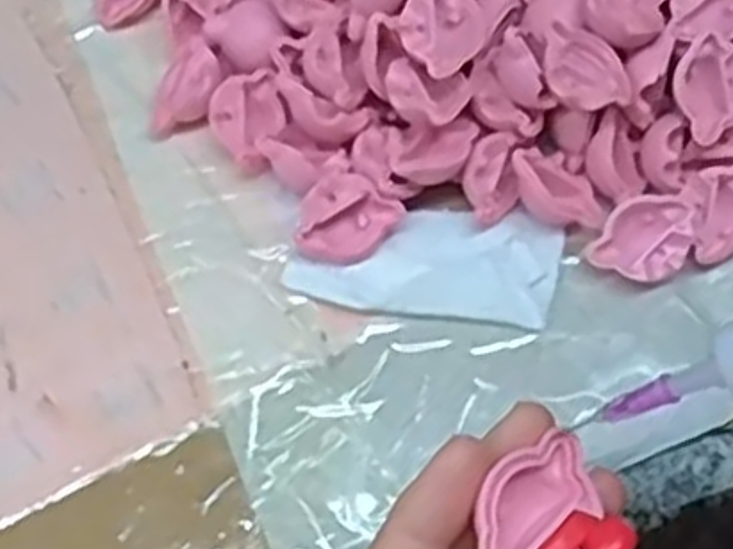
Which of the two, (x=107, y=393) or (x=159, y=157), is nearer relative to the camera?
(x=107, y=393)

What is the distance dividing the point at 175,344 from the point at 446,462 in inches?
6.35

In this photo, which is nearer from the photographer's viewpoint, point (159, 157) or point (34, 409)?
point (34, 409)

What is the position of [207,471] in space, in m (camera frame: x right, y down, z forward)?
(-0.051, 0.064, 0.368)

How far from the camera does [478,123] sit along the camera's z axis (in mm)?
404

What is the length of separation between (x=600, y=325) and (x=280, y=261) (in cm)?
11.3

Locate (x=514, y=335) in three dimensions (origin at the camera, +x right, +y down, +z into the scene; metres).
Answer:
(0.051, 0.021, 0.389)

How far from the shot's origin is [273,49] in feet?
1.353

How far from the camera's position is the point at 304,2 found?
412 millimetres

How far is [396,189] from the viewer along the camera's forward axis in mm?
394

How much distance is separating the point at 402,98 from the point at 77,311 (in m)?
0.132

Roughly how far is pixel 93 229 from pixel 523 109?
6.14 inches

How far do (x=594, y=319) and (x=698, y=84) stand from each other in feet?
0.294

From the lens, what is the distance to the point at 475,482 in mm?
247

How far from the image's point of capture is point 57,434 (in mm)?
372

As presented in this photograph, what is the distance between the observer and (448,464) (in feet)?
0.813

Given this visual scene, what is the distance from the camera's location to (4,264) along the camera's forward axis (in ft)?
1.305

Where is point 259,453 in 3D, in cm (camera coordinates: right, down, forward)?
(-3.5, 5.8, 37.0)

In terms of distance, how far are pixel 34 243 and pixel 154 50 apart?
0.089 metres

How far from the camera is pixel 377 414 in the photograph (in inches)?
14.98
